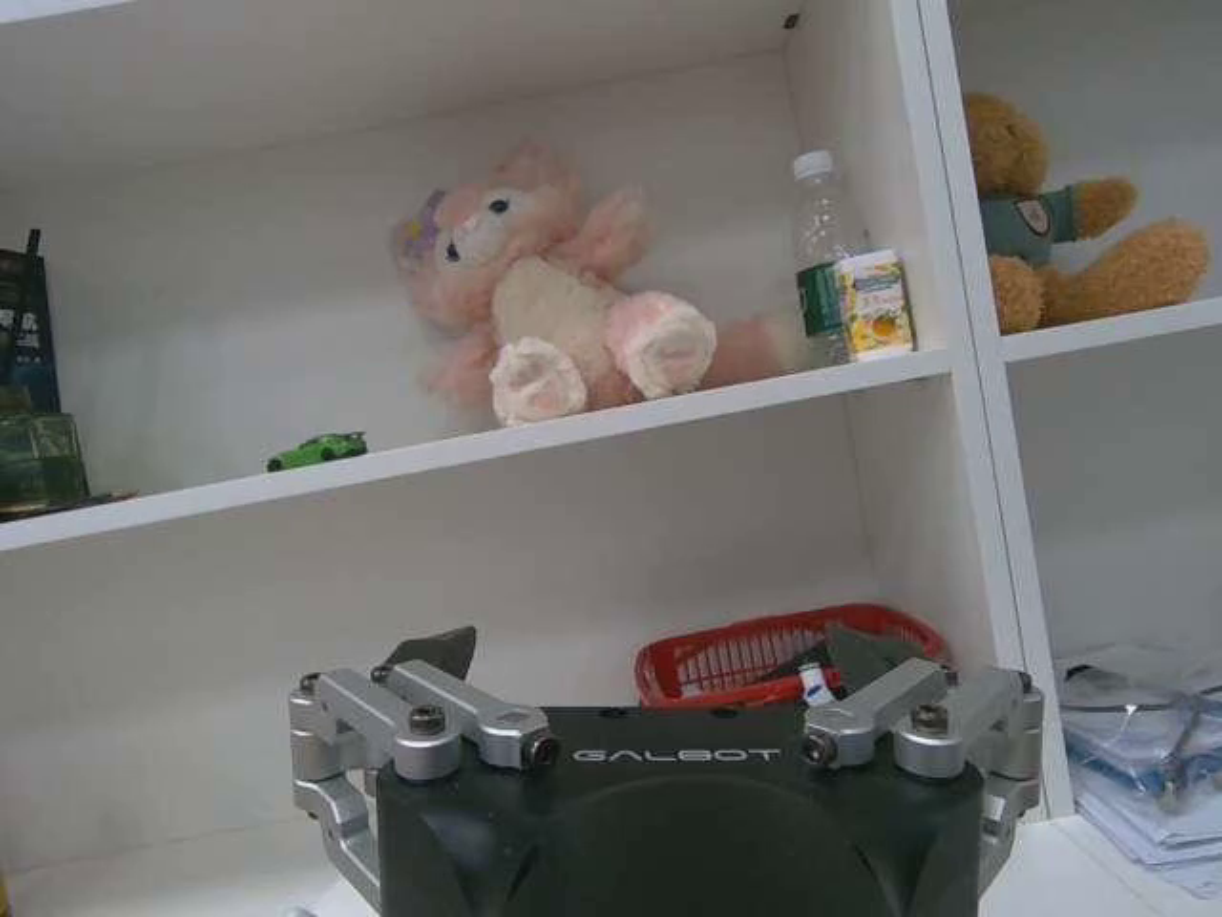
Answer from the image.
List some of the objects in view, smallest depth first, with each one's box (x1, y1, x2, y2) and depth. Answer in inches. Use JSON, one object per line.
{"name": "white paper stack", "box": [1073, 766, 1222, 900], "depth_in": 18.4}
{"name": "clear plastic bag", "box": [1060, 646, 1222, 810], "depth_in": 21.3}
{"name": "brown teddy bear", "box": [966, 94, 1209, 334], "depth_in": 21.7}
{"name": "yellow white small box", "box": [836, 250, 913, 361], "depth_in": 21.9}
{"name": "green toy car", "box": [265, 432, 369, 472], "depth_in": 23.1}
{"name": "clear plastic bottle", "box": [792, 151, 869, 367], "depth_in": 24.0}
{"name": "pink plush toy", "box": [393, 143, 810, 424], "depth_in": 25.3}
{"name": "dark box", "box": [0, 250, 61, 413], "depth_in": 28.2}
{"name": "red plastic basket", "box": [636, 604, 951, 709], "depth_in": 29.7}

